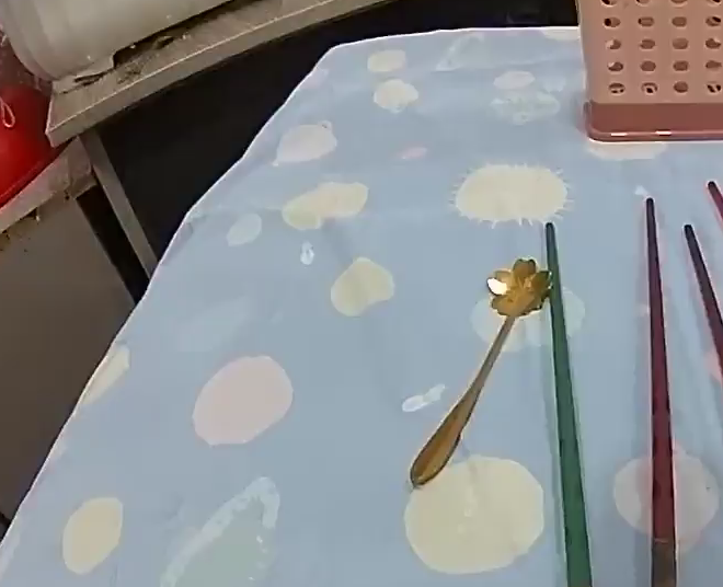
> What is the range offset of the spot at pixel (49, 190) behind the spot at pixel (67, 559)?
44.5 cm.
> What is the range offset of the spot at pixel (136, 268) behind the spot at pixel (324, 7)?
11.1 cm.
> What is the range offset of the spot at pixel (440, 290) behind the spot at pixel (661, 452)?
10.6 cm.
> At what distance from the camera does the spot at pixel (69, 329) appear?
73.6 cm.
> Quick check: how far is the spot at pixel (440, 290) from the spot at pixel (49, 190)?
55.6 cm.
